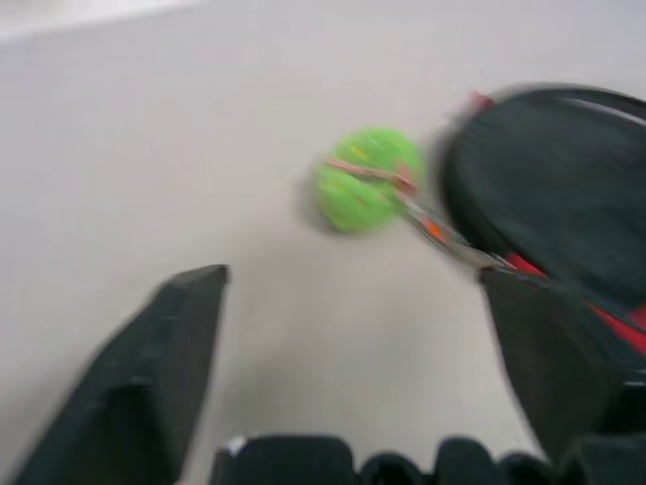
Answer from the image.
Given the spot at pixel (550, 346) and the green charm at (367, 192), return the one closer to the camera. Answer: spot at pixel (550, 346)
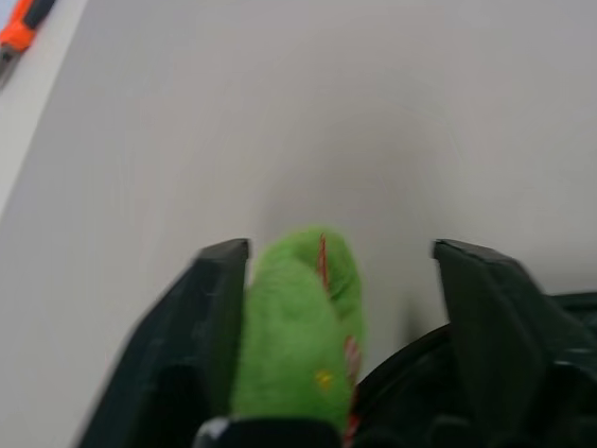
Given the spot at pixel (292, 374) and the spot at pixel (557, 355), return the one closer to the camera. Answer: spot at pixel (557, 355)
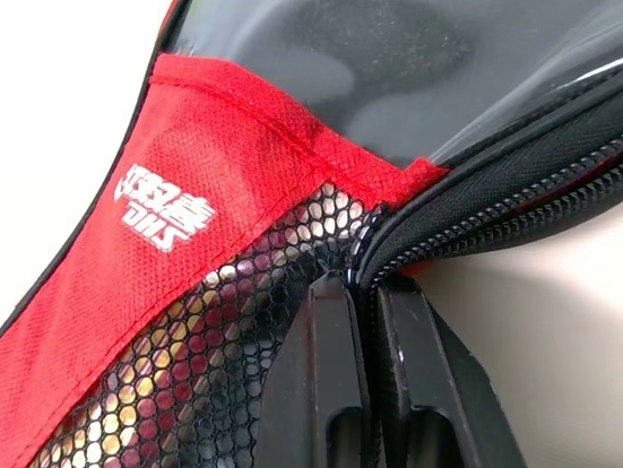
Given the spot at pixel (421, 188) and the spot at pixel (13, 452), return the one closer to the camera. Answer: spot at pixel (421, 188)
